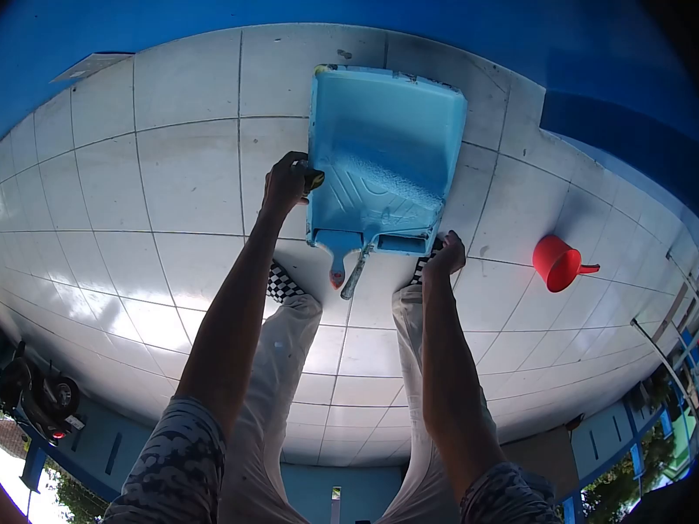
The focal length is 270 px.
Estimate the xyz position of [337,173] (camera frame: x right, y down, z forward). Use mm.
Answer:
(-23, -187, 546)

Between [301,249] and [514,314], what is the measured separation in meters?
0.793

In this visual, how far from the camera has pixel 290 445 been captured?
5.313 ft

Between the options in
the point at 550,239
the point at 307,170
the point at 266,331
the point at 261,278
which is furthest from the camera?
the point at 550,239

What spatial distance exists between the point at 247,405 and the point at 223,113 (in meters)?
0.602

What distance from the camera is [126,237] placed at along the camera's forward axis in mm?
633

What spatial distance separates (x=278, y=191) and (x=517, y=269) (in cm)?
74.1

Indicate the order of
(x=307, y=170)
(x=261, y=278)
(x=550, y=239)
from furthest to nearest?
(x=550, y=239) → (x=307, y=170) → (x=261, y=278)

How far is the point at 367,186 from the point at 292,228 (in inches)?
9.27

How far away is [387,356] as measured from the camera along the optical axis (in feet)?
3.034

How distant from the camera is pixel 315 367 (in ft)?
3.311

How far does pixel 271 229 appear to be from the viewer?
1.225ft

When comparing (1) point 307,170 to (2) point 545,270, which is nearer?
(1) point 307,170

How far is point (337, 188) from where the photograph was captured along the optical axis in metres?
0.562

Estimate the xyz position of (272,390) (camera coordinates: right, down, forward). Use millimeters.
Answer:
(-145, 249, 461)

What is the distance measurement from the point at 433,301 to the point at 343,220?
26.9 cm

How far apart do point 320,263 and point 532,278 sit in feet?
2.305

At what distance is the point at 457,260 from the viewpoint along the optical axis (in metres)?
0.511

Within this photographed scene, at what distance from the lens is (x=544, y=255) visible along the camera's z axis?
70.5cm

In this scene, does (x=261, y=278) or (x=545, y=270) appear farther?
(x=545, y=270)

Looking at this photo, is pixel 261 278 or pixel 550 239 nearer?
pixel 261 278

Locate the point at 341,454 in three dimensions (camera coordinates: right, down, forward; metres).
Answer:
(-0.026, 1.585, 1.805)

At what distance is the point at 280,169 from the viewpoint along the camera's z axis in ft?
1.435
